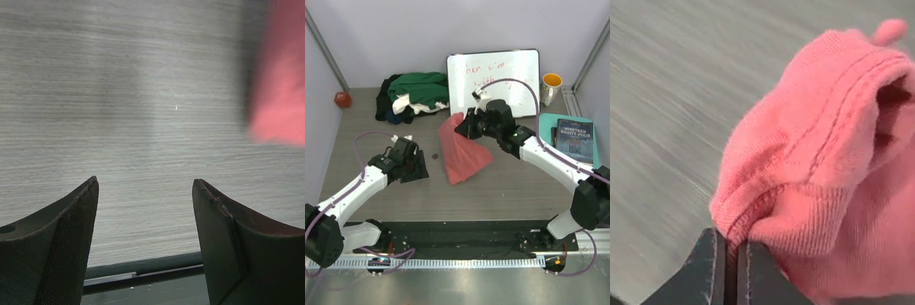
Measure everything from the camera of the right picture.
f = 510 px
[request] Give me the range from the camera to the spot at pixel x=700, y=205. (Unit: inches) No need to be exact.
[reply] Depth: 17 inches.
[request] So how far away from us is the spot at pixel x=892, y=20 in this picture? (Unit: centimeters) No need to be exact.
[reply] Around 39 centimeters.
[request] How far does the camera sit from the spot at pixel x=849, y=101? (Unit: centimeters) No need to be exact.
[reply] 15 centimeters.
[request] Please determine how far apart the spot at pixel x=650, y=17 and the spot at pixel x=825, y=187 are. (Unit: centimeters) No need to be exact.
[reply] Just about 42 centimeters.
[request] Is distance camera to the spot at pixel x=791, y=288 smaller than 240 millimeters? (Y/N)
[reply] Y
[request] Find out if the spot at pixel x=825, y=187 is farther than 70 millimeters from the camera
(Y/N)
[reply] Y
